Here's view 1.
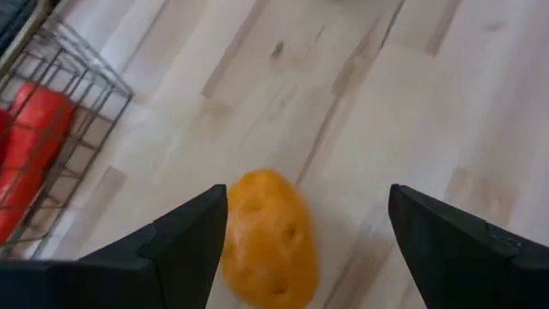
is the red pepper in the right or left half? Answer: Left
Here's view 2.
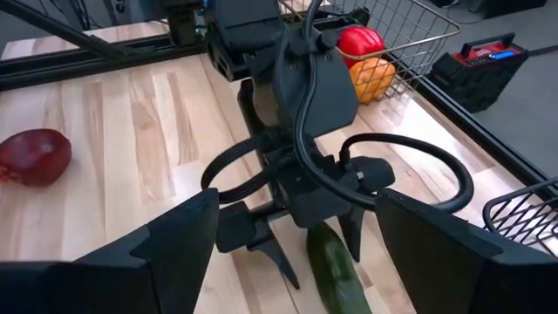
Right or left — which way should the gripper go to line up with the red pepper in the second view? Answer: Left
